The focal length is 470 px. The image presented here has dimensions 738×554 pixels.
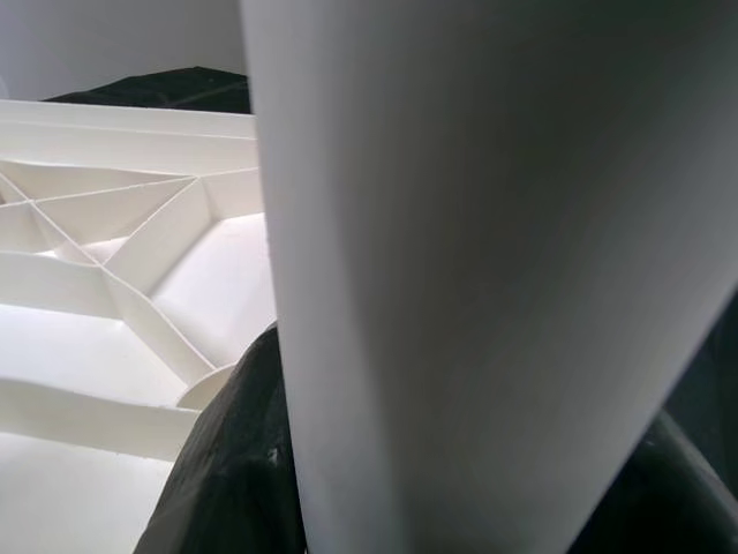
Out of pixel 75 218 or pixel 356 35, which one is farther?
pixel 75 218

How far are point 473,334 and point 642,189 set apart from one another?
0.87 inches

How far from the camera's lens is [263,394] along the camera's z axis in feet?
0.21

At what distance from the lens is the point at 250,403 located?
0.06m

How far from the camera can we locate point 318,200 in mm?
49

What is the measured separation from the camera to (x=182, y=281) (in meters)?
0.25

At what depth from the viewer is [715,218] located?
0.161 feet

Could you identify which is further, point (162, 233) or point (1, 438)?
point (162, 233)

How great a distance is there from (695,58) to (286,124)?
3.8cm

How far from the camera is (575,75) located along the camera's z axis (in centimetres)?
4.1

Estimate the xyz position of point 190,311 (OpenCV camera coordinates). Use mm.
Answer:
(-86, 20, 225)

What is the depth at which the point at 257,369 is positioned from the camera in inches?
2.65

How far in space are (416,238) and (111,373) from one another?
185mm

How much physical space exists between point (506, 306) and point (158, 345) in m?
0.19

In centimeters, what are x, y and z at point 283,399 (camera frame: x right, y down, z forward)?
(-1.2, 1.8, 6.3)

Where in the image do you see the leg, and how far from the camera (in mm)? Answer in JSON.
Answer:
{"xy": [484, 266], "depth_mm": 48}

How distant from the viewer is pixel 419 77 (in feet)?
0.14
